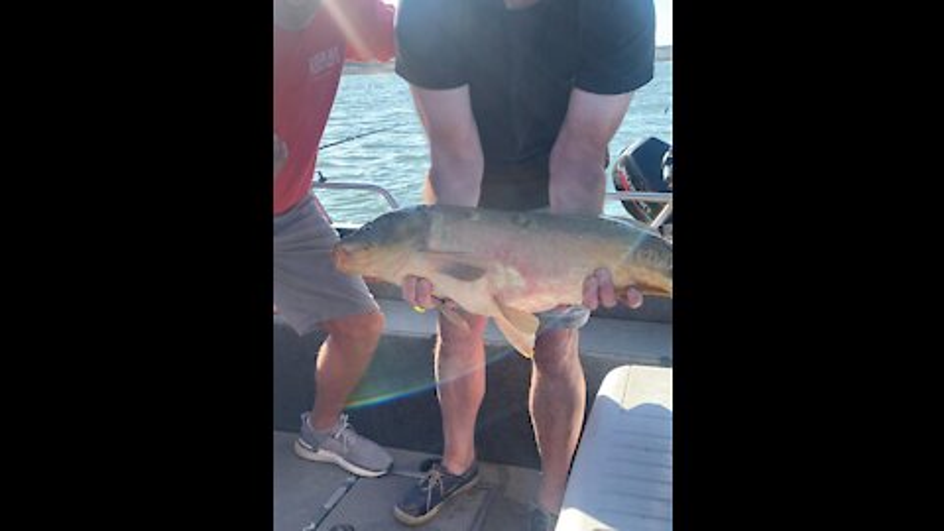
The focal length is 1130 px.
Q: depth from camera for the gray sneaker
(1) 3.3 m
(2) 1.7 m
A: (1)
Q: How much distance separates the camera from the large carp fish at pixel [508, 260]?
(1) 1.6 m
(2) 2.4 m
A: (2)
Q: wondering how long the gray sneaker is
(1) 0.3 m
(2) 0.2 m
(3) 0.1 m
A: (1)
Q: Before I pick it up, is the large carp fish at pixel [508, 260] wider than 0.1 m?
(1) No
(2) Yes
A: (2)
